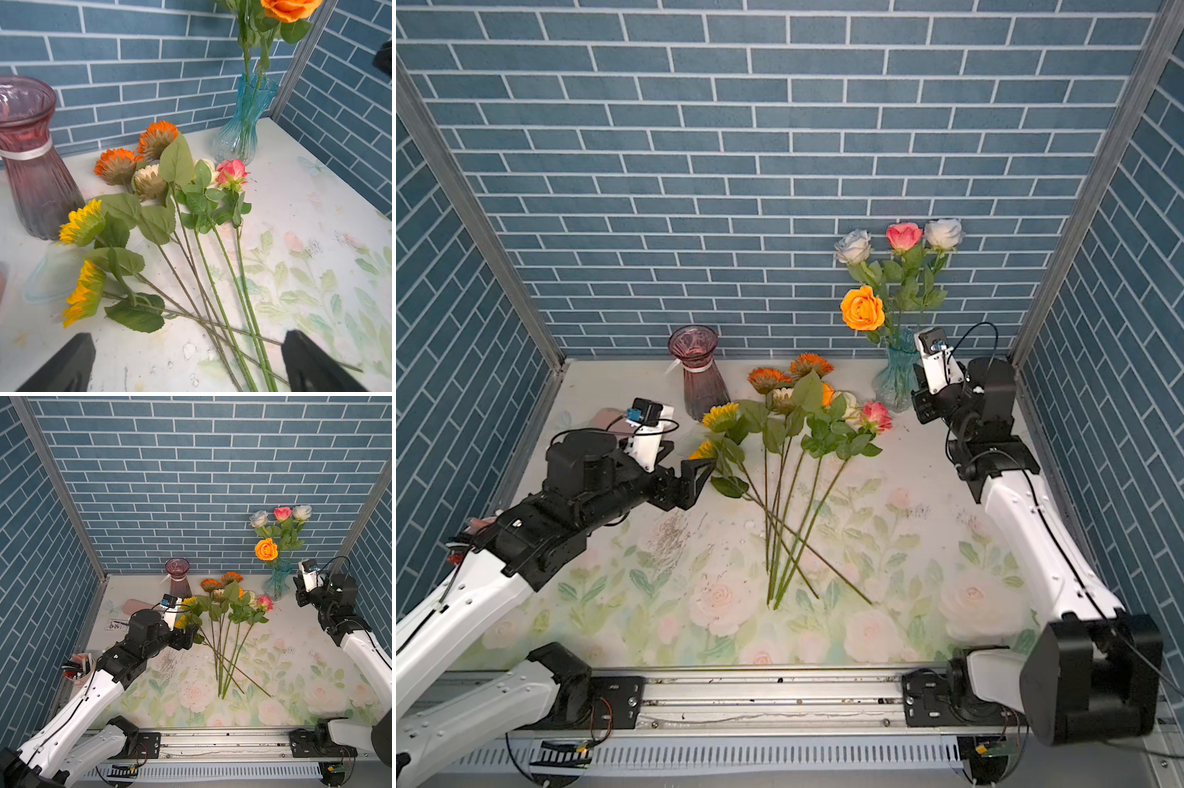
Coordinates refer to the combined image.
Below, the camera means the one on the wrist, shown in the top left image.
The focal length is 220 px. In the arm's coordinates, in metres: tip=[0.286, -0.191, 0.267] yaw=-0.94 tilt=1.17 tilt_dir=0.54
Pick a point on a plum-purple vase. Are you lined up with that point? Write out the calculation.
Plum-purple vase: at (33, 176)
Spot straight below the gripper: (150, 381)
Offset right in the picture ≈ -0.184 m
Offset up in the picture ≈ 0.201 m
Picture right, in the arm's axes = (cos(yaw), sin(yaw)) = (cos(-0.94), sin(-0.94)) = (0.590, -0.808)
Picture up, in the arm's axes = (-sin(yaw), cos(yaw)) = (0.808, 0.590)
Move = offset right * picture right + offset up * picture up = -0.184 * (0.590, -0.808) + 0.201 * (0.808, 0.590) = (0.054, 0.267) m
Target = tip + move = (0.286, -0.191) + (0.054, 0.267) = (0.340, 0.076) m
Distance to move = sqrt(0.054^2 + 0.267^2) = 0.272 m
Lined up (within 0.02 m)? 0.272 >= 0.02, so no
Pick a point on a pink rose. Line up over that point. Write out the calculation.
Pink rose: at (233, 170)
Spot straight below the gripper: (150, 381)
Offset right in the picture ≈ 0.146 m
Offset up in the picture ≈ 0.355 m
Picture right, in the arm's axes = (cos(yaw), sin(yaw)) = (cos(-0.94), sin(-0.94)) = (0.590, -0.808)
Picture up, in the arm's axes = (-sin(yaw), cos(yaw)) = (0.808, 0.590)
Move = offset right * picture right + offset up * picture up = 0.146 * (0.590, -0.808) + 0.355 * (0.808, 0.590) = (0.373, 0.091) m
Target = tip + move = (0.286, -0.191) + (0.373, 0.091) = (0.659, -0.100) m
Distance to move = sqrt(0.373^2 + 0.091^2) = 0.384 m
Lined up before the move (within 0.02 m)? 0.384 >= 0.02, so no
